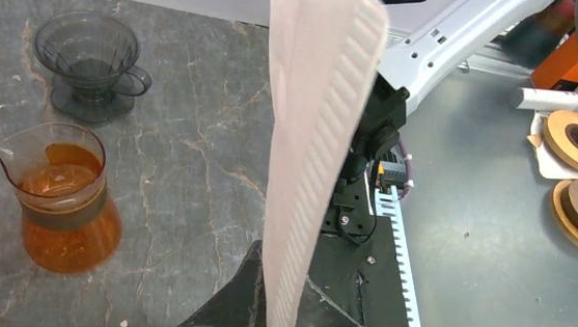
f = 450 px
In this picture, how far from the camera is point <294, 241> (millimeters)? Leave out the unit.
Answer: 78
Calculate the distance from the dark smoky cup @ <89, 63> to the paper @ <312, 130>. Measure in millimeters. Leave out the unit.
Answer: 521
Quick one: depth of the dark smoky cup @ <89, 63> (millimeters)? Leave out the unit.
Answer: 525
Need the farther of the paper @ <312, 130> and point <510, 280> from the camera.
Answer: point <510, 280>
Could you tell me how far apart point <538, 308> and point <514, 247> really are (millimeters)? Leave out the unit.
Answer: 81
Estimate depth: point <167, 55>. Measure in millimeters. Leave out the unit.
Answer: 610
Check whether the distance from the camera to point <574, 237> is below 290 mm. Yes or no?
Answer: No.
